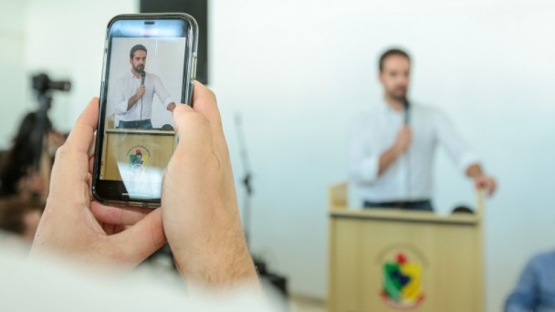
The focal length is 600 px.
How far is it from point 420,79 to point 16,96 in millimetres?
1587

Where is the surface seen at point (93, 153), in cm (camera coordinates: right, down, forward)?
(-9, 0, 29)

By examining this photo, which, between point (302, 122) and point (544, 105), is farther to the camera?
point (302, 122)

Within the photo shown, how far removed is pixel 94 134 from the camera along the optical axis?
0.29m

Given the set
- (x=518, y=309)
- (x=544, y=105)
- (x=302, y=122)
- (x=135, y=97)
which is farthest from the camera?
(x=302, y=122)

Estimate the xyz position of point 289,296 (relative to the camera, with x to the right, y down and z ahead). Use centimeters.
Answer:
(4, 48, 205)

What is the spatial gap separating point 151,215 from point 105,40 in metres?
0.09

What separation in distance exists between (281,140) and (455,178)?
0.55 m

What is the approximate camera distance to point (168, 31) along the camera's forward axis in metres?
0.28

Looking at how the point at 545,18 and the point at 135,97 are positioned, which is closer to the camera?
the point at 135,97

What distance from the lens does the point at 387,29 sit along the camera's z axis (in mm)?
1912

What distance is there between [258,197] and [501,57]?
0.81 m

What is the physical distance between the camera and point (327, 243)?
2.00 m

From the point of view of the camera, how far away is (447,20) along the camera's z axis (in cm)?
179

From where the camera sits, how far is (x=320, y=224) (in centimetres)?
201

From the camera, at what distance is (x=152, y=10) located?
0.30 m

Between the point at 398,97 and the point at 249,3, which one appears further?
the point at 398,97

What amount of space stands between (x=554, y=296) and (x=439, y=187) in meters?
0.52

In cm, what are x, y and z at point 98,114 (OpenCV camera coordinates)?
(-8, -2, 28)

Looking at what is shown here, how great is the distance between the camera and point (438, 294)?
5.04 ft

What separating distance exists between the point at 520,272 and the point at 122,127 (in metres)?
1.44

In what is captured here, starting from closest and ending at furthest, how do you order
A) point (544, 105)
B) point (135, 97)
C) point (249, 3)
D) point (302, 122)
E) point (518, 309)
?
point (135, 97) → point (249, 3) → point (518, 309) → point (544, 105) → point (302, 122)

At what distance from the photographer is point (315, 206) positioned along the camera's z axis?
2008 mm
